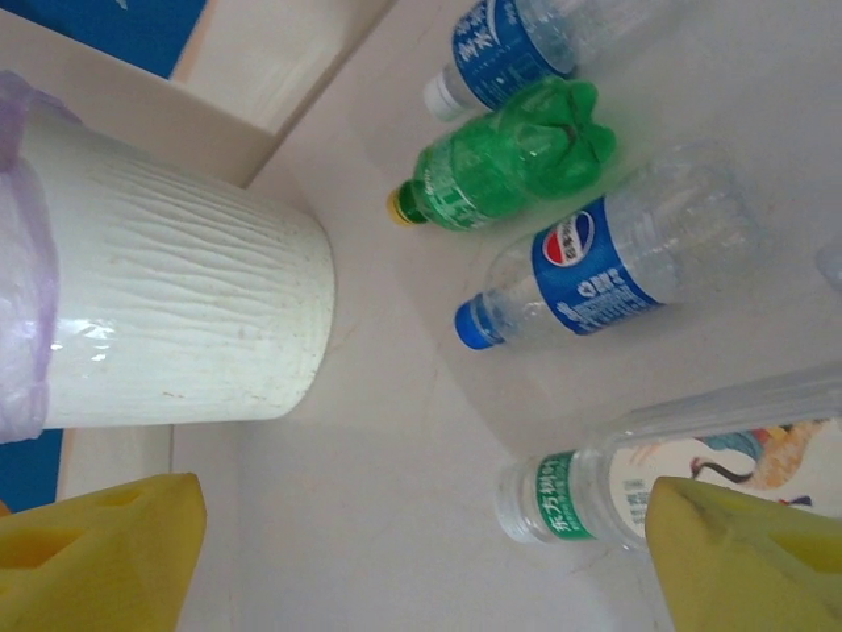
- Is the gripper's aim off the cream-label bottle located at (636, 472) by no more than 4 centimetres? Reply YES or NO.
- NO
- Is the gripper's aim off the pepsi bottle located at (605, 270) by no more than 4 centimetres? Reply YES or NO.
- NO
- Is the gripper's aim off the green bottle located at (507, 159) by no more than 3.3 centimetres? Reply YES or NO.
- NO
- Is the gripper's aim off the blue-label bottle located at (507, 46) by no more than 4 centimetres? Reply YES or NO.
- NO
- How far ahead of the fingertips is the pale pink bag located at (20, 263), measured along the gripper's pointing direction? Roughly is fine.
- 21 centimetres.
- What's the left-right separation from the fingertips to the bin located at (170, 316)? Roughly is fine.
- Estimate: 18 centimetres left.
